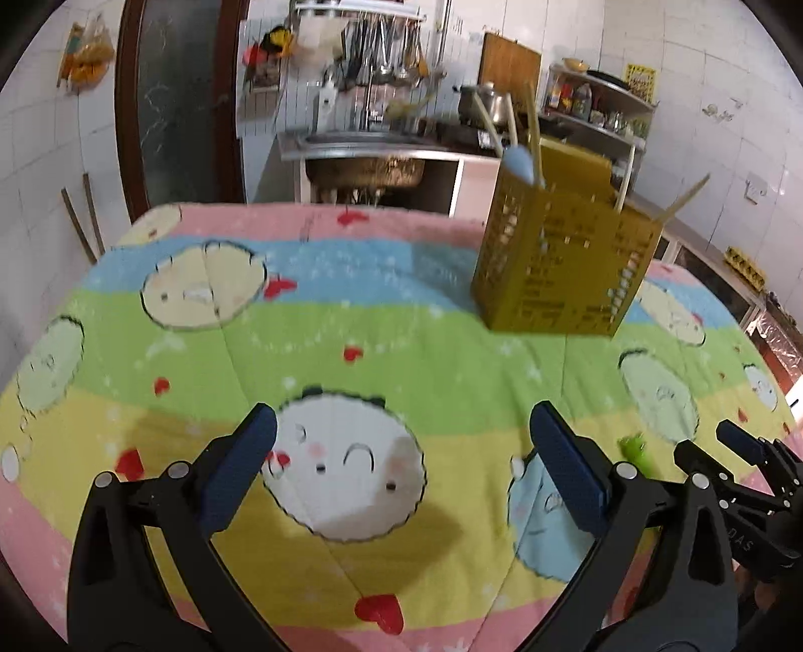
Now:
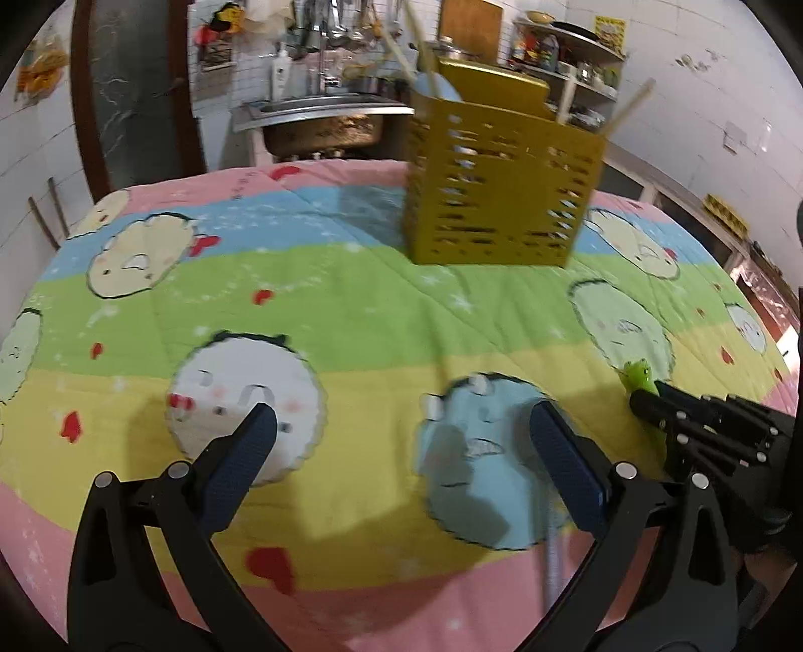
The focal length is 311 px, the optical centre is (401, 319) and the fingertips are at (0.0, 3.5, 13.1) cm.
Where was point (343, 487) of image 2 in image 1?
[444, 539]
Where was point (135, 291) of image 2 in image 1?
[202, 325]
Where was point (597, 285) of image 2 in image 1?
[639, 355]
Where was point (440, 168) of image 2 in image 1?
[526, 249]
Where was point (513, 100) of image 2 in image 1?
[582, 180]
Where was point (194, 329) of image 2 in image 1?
[281, 380]
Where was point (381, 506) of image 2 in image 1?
[478, 553]
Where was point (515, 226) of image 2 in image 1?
[578, 302]
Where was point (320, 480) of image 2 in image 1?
[423, 533]
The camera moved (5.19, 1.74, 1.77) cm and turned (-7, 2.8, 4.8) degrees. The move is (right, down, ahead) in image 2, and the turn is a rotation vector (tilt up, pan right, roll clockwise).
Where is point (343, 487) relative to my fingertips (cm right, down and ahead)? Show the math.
In image 1: (444, 539)
Lens distortion: too large to triangulate
Depth ≈ 12.6 cm
Right of the camera ≈ -2.7 cm
Down from the camera ≈ 7.7 cm
From the fingertips = (right, down, depth) − fingertips = (-2.7, 7.7, 12.6) − (0.0, 3.5, 13.1) = (-2.7, 4.2, -0.5) cm
Between the fingers? no
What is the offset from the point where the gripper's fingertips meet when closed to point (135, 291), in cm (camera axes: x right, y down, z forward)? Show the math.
In image 1: (202, 325)
Lens distortion: too large to triangulate
Depth ≈ 18.9 cm
Right of the camera ≈ -22.5 cm
Down from the camera ≈ -2.4 cm
From the fingertips = (right, down, depth) − fingertips = (-22.5, -2.4, 18.9) − (0.0, 3.5, 13.1) = (-22.5, -5.9, 5.8) cm
Between the fingers? no
